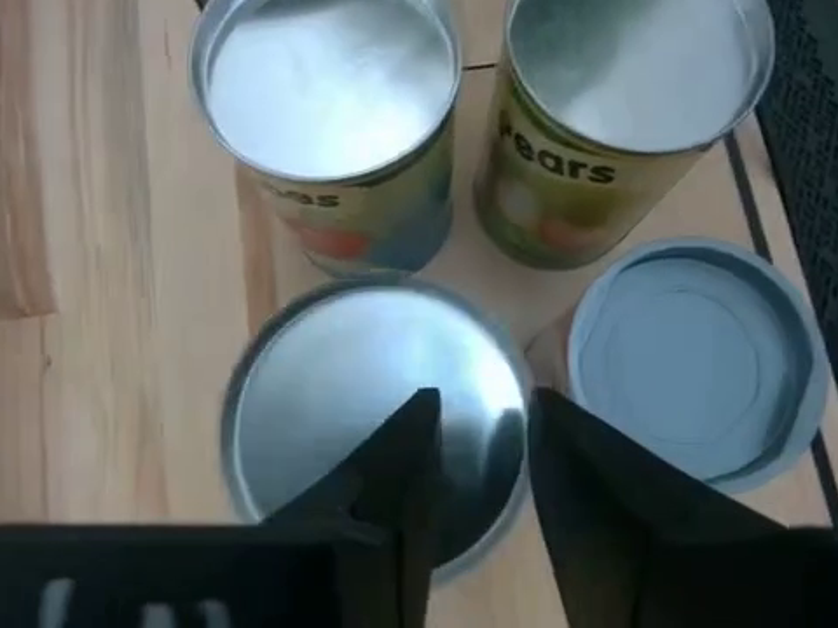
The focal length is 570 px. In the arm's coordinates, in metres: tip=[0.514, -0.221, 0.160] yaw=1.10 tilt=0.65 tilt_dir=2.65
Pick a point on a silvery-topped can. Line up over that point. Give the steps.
Silvery-topped can: at (365, 393)
Where the gripper would land: (488, 417)
Error right in the picture: about -0.024 m
Error up in the picture: about 0.005 m
Picture right, in the arm's axes = (cos(yaw), sin(yaw)) = (cos(1.10), sin(1.10)) = (0.454, 0.891)
Picture up, in the arm's axes = (-sin(yaw), cos(yaw)) = (-0.891, 0.454)
Move = error right * picture right + error up * picture up = -0.024 * (0.454, 0.891) + 0.005 * (-0.891, 0.454) = (-0.015, -0.019) m
New position = tip + move = (0.514, -0.221) + (-0.015, -0.019) = (0.499, -0.240) m
Distance to move = sqrt((-0.015)^2 + (-0.019)^2) = 0.024 m
Lined up to begin with (within 0.02 m)? 0.024 >= 0.02, so no
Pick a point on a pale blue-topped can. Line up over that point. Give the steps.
Pale blue-topped can: at (697, 356)
Where the gripper would land: (488, 417)
Error right in the picture: about 0.057 m
Error up in the picture: about 0.019 m
Picture right, in the arm's axes = (cos(yaw), sin(yaw)) = (cos(1.10), sin(1.10)) = (0.454, 0.891)
Picture up, in the arm's axes = (-sin(yaw), cos(yaw)) = (-0.891, 0.454)
Move = error right * picture right + error up * picture up = 0.057 * (0.454, 0.891) + 0.019 * (-0.891, 0.454) = (0.009, 0.059) m
New position = tip + move = (0.514, -0.221) + (0.009, 0.059) = (0.523, -0.162) m
Distance to move = sqrt(0.009^2 + 0.059^2) = 0.060 m
Lined up to begin with (within 0.02 m)? 0.060 >= 0.02, so no
